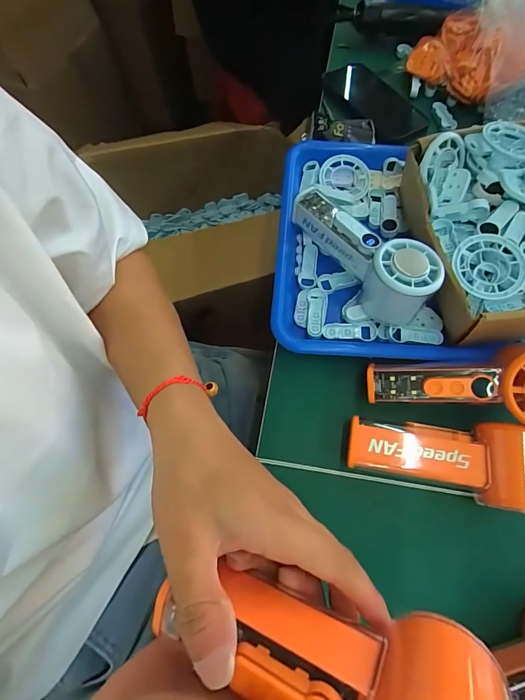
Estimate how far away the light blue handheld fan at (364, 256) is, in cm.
33.5
